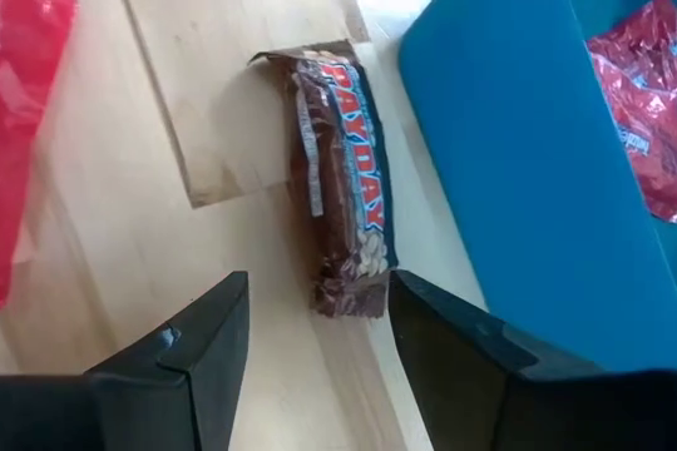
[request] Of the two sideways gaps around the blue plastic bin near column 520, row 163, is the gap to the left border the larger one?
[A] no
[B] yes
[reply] [B]
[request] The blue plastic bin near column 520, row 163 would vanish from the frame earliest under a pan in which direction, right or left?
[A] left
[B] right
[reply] [A]
